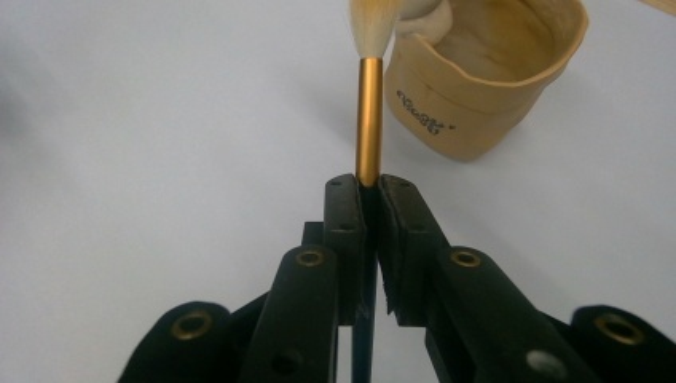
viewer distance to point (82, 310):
21.1 centimetres
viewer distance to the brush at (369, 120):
8.2 centimetres
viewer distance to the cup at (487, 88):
14.0 centimetres
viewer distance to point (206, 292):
20.6 centimetres
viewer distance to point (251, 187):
22.3 centimetres
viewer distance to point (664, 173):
19.3 centimetres
